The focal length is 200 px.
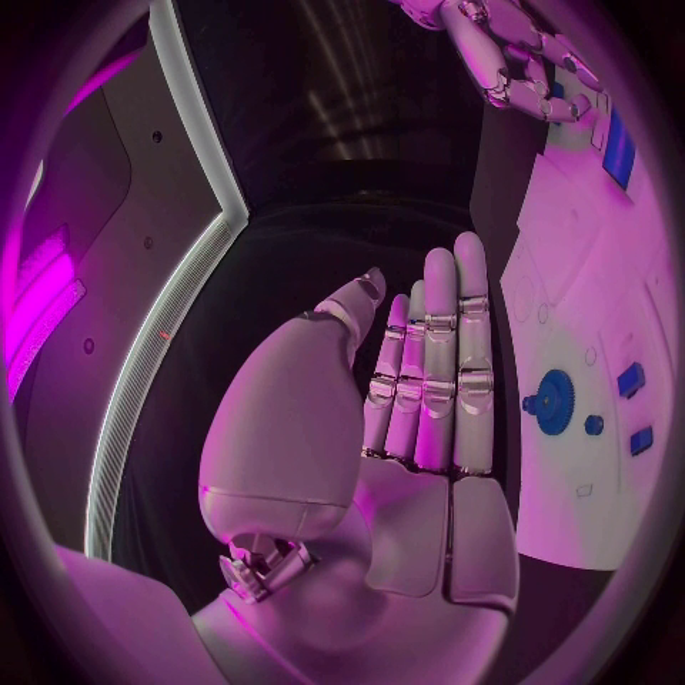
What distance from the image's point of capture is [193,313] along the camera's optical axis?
3.612 ft

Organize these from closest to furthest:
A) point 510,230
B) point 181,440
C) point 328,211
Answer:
point 510,230
point 181,440
point 328,211

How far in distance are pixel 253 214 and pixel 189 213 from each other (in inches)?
22.92

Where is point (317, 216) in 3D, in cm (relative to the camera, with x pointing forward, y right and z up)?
(108.1, -16.8, 61.5)

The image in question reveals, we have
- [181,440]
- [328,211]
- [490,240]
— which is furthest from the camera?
[328,211]

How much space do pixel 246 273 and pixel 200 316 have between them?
0.390m

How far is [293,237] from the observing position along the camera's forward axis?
1.055 metres

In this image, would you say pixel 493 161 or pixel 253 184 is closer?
pixel 493 161

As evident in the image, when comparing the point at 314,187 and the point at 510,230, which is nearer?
the point at 510,230

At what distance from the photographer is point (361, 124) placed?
30.63 inches

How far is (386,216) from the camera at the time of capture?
2.928ft

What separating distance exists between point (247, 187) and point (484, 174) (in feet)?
5.717

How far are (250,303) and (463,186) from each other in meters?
1.168

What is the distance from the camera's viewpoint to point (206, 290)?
3.841ft

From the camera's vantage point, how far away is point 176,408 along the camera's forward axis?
784mm

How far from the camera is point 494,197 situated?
0.364 m

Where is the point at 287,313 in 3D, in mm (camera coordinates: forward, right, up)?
(800, -244, 100)

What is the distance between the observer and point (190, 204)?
112.4cm

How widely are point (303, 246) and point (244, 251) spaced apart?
0.536 m

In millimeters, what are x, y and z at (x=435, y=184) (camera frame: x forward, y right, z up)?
(815, 469, 653)

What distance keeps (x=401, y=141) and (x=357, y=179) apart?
0.332 meters

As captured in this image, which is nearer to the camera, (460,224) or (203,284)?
(460,224)

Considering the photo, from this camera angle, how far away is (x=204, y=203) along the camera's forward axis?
1.216 meters
